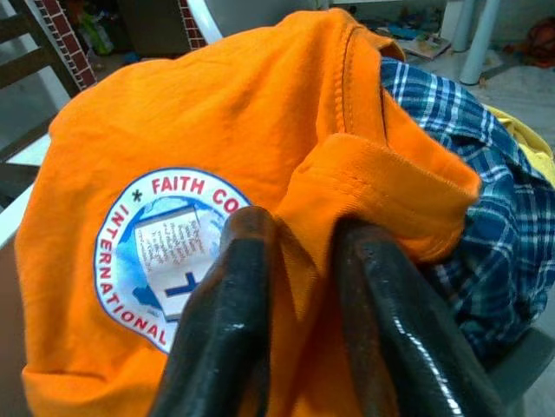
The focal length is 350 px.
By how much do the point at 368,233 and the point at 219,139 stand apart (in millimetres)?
74

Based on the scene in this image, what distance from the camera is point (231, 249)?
7.0cm

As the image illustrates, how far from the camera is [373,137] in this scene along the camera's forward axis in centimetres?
12.3

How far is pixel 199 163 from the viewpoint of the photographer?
5.26 inches

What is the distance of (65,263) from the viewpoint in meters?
0.174

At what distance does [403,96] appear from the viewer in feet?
0.472

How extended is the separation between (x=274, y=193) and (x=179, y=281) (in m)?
0.055

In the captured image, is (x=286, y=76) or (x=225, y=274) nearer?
(x=225, y=274)

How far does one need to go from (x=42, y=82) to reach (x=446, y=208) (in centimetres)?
112.9

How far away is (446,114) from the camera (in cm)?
14.6

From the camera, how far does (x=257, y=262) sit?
67 mm

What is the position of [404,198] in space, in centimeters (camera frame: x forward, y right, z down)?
(8.7, 3.1, -0.2)

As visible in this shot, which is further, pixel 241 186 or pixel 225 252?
pixel 241 186

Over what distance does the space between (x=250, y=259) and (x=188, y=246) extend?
0.076 metres

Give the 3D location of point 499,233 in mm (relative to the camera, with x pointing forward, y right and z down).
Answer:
(114, 71, 8)

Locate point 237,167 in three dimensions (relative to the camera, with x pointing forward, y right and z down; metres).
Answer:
(0.129, -0.016, -0.015)

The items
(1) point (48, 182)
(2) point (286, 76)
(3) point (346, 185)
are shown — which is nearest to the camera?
(3) point (346, 185)

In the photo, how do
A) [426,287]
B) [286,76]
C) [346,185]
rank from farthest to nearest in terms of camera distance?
[286,76]
[346,185]
[426,287]

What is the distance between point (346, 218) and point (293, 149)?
0.162ft

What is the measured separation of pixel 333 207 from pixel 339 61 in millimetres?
69

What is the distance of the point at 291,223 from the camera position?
91 millimetres

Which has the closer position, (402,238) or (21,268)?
(402,238)

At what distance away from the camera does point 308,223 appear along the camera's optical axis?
0.289 feet
